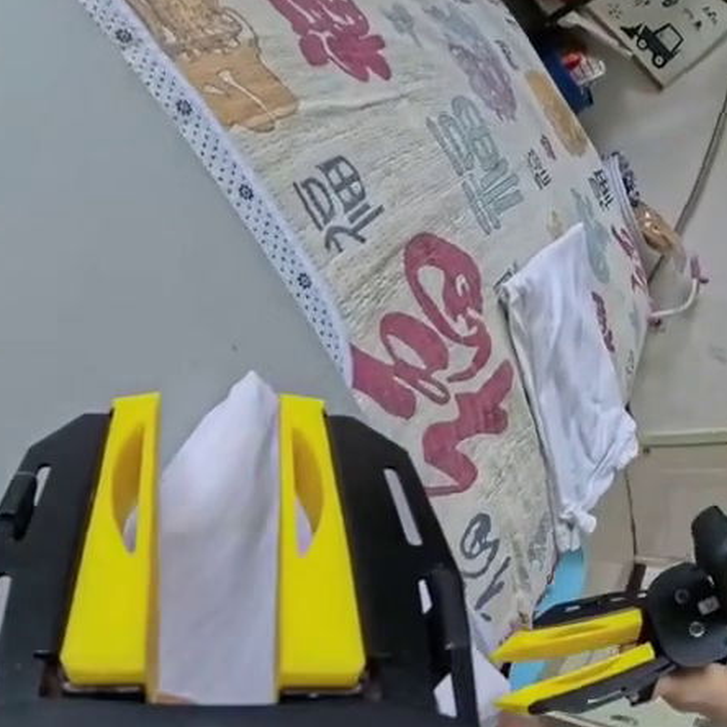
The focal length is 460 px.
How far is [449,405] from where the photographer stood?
1.453 ft

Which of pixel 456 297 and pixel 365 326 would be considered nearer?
pixel 365 326

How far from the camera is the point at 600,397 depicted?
720mm

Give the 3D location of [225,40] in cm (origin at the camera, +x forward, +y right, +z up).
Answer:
(30.5, -9.1, 26.0)

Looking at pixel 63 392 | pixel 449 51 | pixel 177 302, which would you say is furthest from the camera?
pixel 449 51

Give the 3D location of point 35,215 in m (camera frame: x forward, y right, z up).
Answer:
(0.186, -0.161, 0.080)

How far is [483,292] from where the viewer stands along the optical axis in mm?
506

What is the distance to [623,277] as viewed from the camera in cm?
95.9

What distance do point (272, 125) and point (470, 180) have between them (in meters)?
0.281

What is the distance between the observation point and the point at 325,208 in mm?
355

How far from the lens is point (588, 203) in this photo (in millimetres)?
882

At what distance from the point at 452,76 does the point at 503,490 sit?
1.696ft

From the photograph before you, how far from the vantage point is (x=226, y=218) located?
0.889 ft

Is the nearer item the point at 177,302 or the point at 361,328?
the point at 177,302

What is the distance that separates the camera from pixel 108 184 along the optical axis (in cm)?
21.7

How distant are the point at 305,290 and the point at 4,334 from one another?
194 mm

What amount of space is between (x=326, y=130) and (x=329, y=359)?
0.674 ft

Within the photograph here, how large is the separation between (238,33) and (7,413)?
1.115 feet

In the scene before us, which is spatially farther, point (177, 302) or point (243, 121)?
point (243, 121)

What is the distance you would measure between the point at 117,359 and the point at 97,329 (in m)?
0.019

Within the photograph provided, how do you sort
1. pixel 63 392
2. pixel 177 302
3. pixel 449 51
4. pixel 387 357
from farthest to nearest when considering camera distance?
pixel 449 51, pixel 387 357, pixel 177 302, pixel 63 392

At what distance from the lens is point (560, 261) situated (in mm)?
611

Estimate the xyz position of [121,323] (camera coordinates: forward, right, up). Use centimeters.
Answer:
(21.4, -12.3, 2.2)
